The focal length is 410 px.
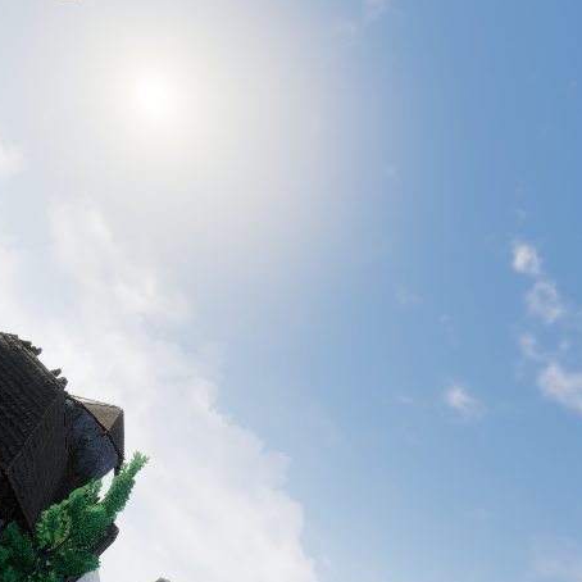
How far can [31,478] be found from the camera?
599 inches

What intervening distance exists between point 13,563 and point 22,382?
572 centimetres

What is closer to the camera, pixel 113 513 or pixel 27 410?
pixel 27 410

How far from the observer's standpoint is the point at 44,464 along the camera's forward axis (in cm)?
1674

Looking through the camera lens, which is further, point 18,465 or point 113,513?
point 113,513

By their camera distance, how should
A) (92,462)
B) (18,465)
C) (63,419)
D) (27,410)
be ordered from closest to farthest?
(18,465) < (27,410) < (63,419) < (92,462)

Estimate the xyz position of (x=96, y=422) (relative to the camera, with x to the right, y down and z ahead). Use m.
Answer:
(-12.04, 8.25, 25.14)

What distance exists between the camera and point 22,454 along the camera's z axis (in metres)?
13.0

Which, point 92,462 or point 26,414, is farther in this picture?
point 92,462

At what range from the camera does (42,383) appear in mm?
15194

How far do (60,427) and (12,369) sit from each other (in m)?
4.26

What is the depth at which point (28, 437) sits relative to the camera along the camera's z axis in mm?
12995

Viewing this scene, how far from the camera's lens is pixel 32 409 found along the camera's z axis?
14.0 metres

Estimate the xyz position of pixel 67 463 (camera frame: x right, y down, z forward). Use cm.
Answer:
(-1244, 968, 2246)

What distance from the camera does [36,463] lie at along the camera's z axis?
15.3 meters

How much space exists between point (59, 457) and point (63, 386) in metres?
6.44

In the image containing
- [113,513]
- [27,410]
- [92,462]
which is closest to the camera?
[27,410]

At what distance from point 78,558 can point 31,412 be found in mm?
5070

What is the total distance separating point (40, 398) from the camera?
1460 centimetres

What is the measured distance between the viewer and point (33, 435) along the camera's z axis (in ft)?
44.7

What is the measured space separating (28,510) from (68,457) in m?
7.42

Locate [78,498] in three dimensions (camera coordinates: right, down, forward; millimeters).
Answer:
(-7516, 7392, 14265)

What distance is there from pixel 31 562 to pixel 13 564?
851 mm
